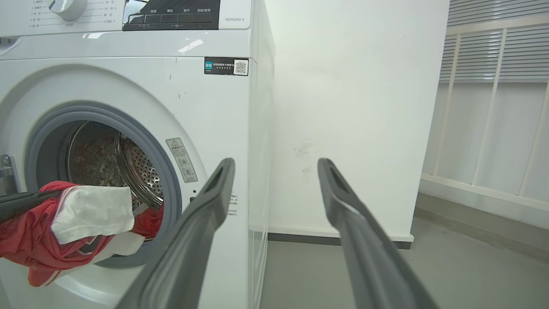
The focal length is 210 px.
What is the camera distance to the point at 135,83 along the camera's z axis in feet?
1.099

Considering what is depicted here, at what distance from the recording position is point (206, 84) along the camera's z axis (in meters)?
0.325

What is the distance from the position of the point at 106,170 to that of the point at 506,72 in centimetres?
194.6

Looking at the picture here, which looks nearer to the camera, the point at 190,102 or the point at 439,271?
the point at 190,102

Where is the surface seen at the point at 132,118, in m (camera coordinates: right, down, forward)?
(-0.243, -0.059, 0.364)

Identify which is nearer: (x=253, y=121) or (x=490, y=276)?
(x=253, y=121)

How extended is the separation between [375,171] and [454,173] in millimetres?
771

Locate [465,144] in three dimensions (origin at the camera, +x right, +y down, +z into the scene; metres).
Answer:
(1.180, -0.047, 1.268)

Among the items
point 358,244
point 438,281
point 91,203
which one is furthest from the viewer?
point 438,281

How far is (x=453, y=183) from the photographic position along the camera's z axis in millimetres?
1314

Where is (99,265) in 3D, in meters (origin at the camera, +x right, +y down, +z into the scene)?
(-0.377, 0.246, 0.444)

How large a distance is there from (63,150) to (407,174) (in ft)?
3.938

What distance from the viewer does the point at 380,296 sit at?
0.184 ft

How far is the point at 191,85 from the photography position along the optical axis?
32.7cm

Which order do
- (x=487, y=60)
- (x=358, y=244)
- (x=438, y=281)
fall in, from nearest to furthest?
(x=358, y=244)
(x=438, y=281)
(x=487, y=60)

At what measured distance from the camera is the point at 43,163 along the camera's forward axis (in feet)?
1.389

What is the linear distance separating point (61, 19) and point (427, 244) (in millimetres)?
1536

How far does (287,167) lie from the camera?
1017 millimetres

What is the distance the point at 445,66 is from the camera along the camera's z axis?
4.061 feet

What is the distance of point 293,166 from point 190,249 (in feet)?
3.130

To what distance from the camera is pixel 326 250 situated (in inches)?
40.01

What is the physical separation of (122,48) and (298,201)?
89.9 cm

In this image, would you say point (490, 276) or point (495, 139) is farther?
point (495, 139)
